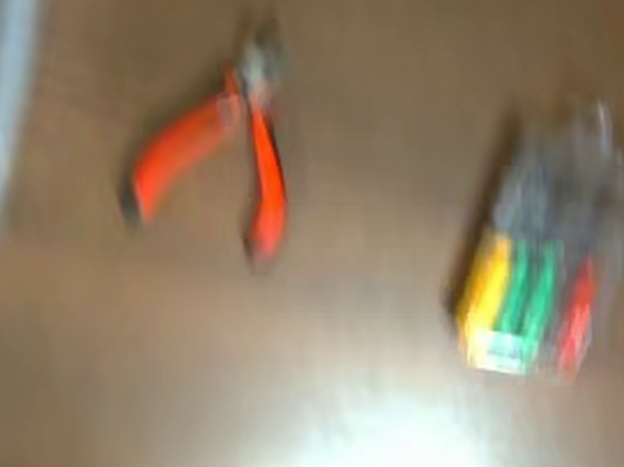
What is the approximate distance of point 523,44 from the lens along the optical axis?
371 millimetres

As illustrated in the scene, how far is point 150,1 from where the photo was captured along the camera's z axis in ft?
1.112

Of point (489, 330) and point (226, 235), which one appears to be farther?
point (489, 330)

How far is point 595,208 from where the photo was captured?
1.307 ft

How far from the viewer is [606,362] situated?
425 mm

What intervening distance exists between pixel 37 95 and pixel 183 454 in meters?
0.200

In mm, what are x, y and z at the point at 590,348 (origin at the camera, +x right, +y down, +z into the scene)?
(154, 63, 421)

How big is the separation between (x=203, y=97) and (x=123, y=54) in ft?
0.139

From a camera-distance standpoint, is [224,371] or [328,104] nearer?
[328,104]

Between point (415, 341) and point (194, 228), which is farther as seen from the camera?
point (415, 341)

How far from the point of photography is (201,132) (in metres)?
0.357

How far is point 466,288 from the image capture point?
1.311 ft

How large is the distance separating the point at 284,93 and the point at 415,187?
0.082 metres

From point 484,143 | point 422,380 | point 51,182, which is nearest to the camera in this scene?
point 51,182

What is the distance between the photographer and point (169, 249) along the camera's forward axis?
1.214 ft

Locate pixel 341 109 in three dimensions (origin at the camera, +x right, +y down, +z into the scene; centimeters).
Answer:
(1.4, -6.1, 36.5)

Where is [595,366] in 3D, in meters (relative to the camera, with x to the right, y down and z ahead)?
(0.158, 0.074, 0.425)

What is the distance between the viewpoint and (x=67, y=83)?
0.342 meters

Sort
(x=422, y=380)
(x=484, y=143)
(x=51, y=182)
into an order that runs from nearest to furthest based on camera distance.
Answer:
1. (x=51, y=182)
2. (x=484, y=143)
3. (x=422, y=380)

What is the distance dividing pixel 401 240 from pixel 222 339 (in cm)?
10.6

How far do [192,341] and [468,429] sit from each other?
16.2 centimetres

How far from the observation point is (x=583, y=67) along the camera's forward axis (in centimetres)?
37.9

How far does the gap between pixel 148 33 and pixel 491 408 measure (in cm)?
27.0
